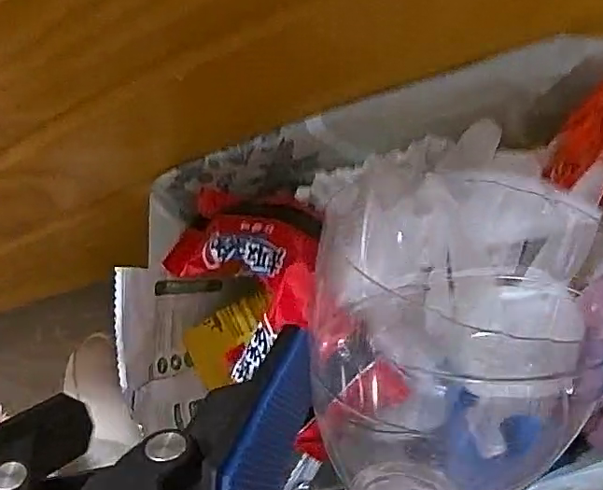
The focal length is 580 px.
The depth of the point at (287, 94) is 10.7 inches.
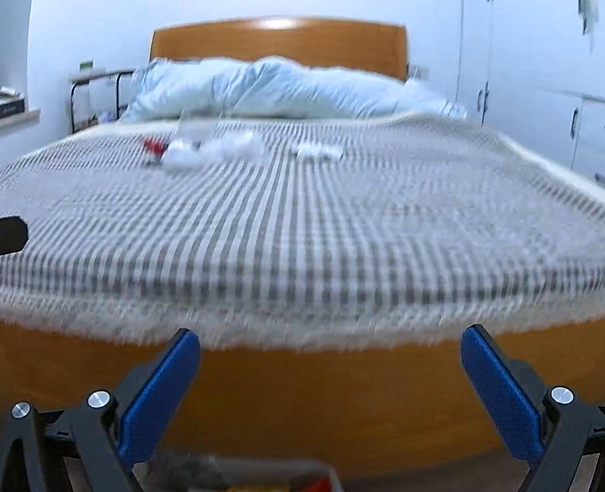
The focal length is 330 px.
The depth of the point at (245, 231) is 10.6 inches.
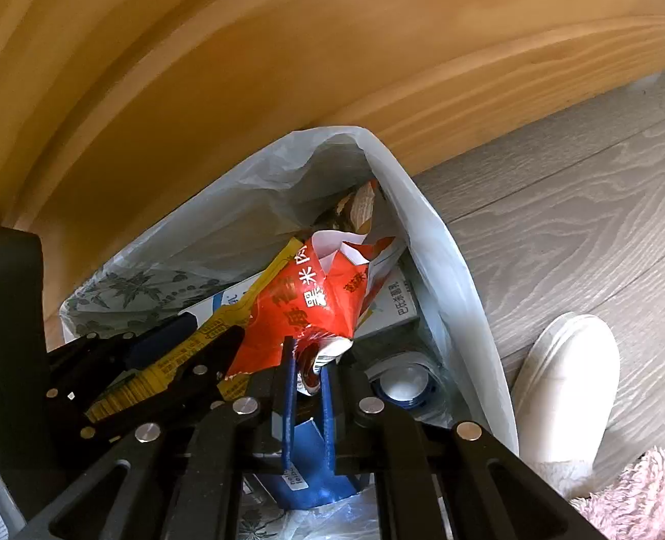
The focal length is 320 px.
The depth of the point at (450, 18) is 3.8 inches.
